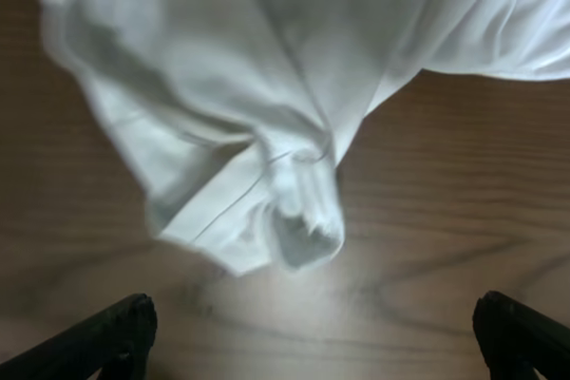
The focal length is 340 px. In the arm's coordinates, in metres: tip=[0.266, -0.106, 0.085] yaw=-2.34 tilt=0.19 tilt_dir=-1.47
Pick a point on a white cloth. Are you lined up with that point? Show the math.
White cloth: at (234, 86)
Going straight down, the gripper lands at: (291, 198)
Error right in the picture ≈ -0.027 m
Error up in the picture ≈ 0.058 m
Picture right, in the arm's axes = (cos(yaw), sin(yaw)) = (cos(-2.34), sin(-2.34)) = (-0.696, -0.718)
Picture up, in the arm's axes = (-sin(yaw), cos(yaw)) = (0.718, -0.696)
Move = error right × picture right + error up × picture up = -0.027 × (-0.696, -0.718) + 0.058 × (0.718, -0.696) = (0.060, -0.021) m
Goal = tip + move = (0.266, -0.106) + (0.060, -0.021) = (0.326, -0.127) m
Length of the move = √(0.060² + (-0.021)²) = 0.064 m
Lined up (within 0.02 m)? 0.064 ≥ 0.02, so no
